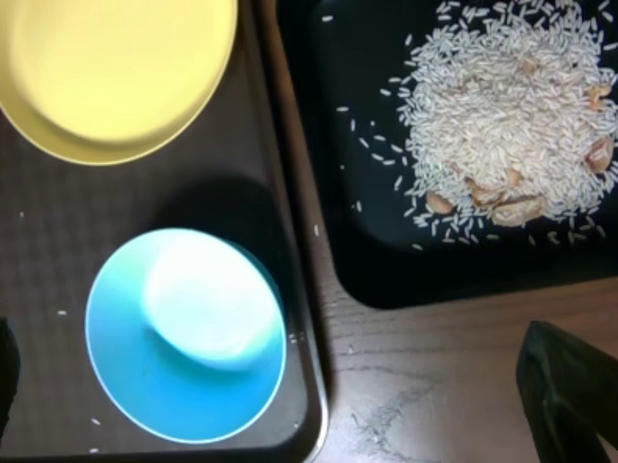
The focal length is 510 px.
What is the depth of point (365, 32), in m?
0.293
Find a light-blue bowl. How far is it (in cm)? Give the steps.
Pixel: (194, 398)
Edge pixels: (86, 336), (283, 336)
Size in the image = 283 - 86 = 197 px
Real size ≈ 11.6 cm
Depth = focal length · real size / size in the image = 510 · 11.6 / 197 = 30.0 cm
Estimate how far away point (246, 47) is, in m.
0.310
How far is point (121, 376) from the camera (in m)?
0.301
